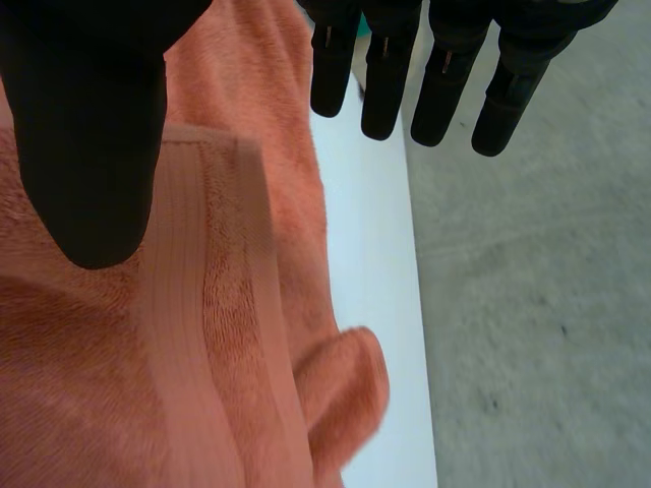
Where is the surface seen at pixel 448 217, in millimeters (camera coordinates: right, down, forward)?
(190, -36, 603)

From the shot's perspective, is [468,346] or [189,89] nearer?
[189,89]

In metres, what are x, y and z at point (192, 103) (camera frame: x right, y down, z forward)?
(-0.083, -0.089, 0.257)

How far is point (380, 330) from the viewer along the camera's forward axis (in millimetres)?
429

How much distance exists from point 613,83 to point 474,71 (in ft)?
0.688

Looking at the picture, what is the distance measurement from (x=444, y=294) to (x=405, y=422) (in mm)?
195

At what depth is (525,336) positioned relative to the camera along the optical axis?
1.586ft

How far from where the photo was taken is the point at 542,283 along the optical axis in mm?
495

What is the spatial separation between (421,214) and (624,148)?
27.0 cm

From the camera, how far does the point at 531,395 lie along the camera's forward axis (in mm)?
456

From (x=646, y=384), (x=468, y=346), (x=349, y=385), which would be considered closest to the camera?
(x=349, y=385)

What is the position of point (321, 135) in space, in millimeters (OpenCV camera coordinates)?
(0, -108, 413)

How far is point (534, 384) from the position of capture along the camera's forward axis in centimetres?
45.9

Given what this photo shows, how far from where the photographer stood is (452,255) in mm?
576

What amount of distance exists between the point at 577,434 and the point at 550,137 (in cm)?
38.1

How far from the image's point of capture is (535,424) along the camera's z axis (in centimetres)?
44.4

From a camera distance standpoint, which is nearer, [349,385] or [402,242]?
[349,385]

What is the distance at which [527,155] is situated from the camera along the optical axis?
569 millimetres

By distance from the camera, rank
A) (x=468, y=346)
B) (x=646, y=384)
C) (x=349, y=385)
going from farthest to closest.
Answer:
(x=468, y=346)
(x=646, y=384)
(x=349, y=385)

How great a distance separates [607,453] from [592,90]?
18.03 inches

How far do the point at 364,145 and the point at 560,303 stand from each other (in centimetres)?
30.7

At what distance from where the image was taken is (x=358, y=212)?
1.476 ft

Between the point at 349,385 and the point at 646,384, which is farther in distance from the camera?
the point at 646,384
